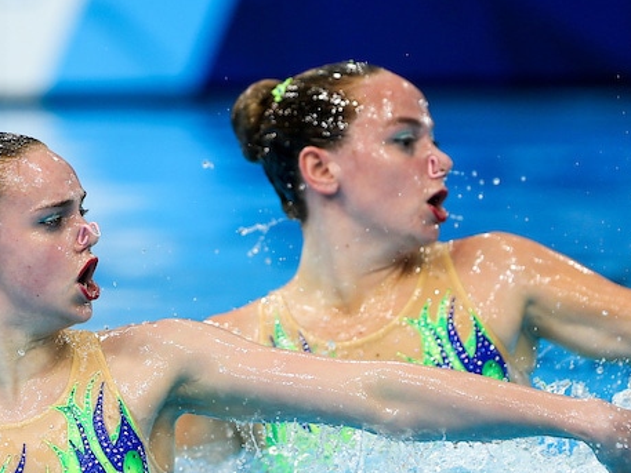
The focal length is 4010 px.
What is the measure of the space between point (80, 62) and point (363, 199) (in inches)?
729

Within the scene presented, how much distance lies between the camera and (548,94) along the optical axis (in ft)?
90.5

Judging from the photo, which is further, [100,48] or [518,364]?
[100,48]

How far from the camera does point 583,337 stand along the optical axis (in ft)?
28.9

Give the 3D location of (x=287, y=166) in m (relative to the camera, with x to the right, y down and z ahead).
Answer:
(-0.06, -0.16, 9.06)

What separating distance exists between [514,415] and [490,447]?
227 cm

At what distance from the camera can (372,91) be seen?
28.7 ft

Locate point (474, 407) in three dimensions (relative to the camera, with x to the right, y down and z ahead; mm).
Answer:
(275, 297, 6951)

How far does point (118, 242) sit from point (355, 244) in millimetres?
7401

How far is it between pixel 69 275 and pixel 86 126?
17.7m

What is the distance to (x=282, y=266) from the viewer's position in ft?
51.8

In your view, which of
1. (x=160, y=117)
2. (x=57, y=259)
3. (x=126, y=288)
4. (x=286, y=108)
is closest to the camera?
(x=57, y=259)

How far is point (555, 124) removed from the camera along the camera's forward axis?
952 inches

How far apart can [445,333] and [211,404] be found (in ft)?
4.80

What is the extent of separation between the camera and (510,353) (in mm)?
8943

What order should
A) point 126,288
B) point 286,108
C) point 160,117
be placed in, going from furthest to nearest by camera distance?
point 160,117
point 126,288
point 286,108

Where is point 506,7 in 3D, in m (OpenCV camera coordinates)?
(1.29, -1.55, 27.19)

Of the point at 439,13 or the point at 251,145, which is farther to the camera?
the point at 439,13

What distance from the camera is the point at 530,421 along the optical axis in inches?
268

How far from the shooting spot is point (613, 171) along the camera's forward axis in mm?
20532

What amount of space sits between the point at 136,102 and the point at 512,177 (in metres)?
8.68

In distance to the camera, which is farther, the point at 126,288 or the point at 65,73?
the point at 65,73

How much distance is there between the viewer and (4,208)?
7.06 meters
